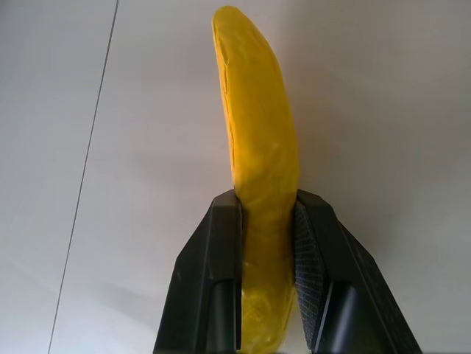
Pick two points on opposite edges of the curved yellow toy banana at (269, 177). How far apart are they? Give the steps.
Actual size ≈ 1.8 cm
Endpoints: (232, 181), (298, 175)
Apparent size = √((298 - 232)² + (181 - 175)²) = 66 px
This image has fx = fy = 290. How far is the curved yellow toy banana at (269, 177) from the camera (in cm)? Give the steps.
Distance from the camera = focal length × actual size / apparent size = 290 × 1.8 / 66 = 7.9 cm
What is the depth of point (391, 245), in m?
0.090
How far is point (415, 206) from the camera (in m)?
0.090
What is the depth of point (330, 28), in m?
0.103
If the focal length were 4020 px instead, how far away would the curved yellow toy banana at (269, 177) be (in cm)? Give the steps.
Distance from the camera = focal length × actual size / apparent size = 4020 × 1.8 / 66 = 109.6 cm
